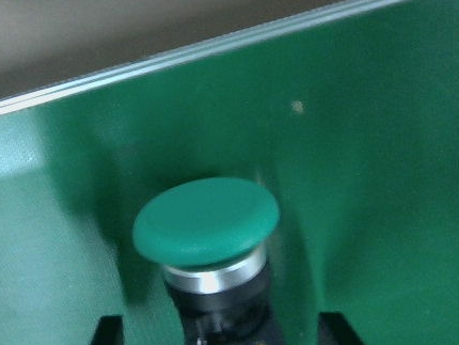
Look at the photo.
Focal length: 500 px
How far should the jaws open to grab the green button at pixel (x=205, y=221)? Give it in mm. ~27 mm
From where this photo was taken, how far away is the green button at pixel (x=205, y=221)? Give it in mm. ~146 mm
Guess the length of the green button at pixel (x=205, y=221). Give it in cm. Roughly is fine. ~4 cm
